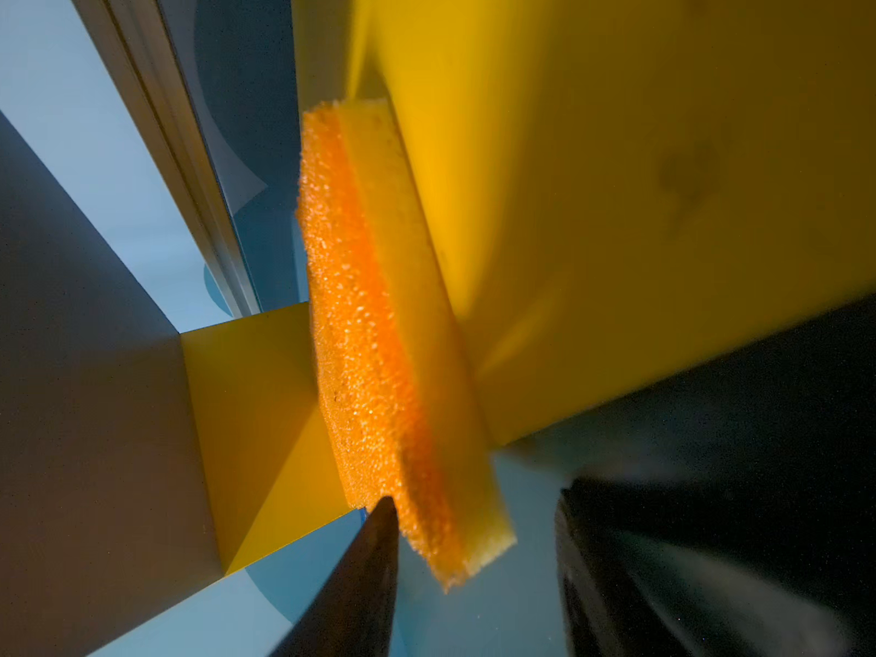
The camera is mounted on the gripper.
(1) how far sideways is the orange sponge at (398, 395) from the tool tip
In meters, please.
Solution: 0.017 meters left.
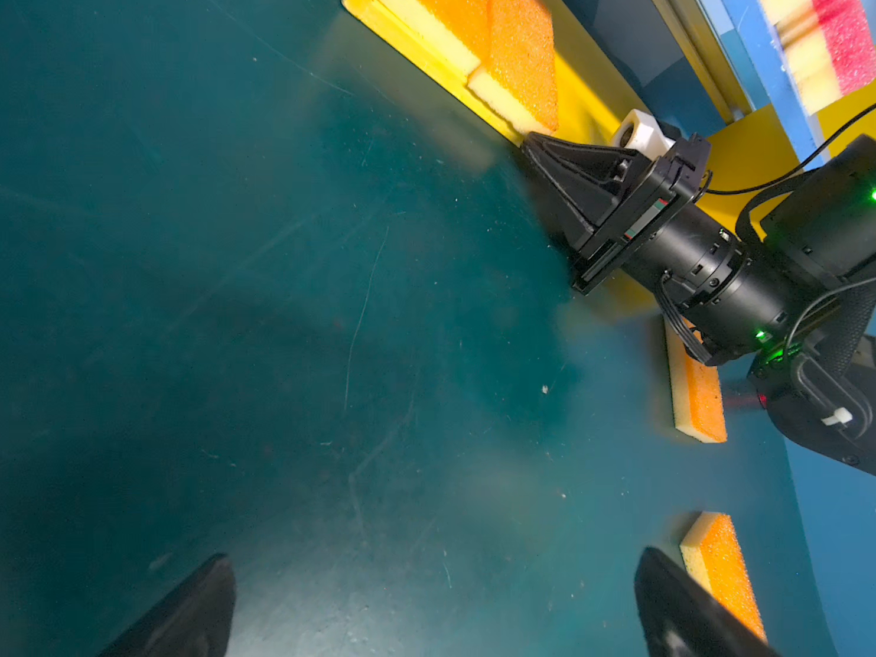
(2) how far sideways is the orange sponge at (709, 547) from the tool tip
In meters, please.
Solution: 0.229 meters right.
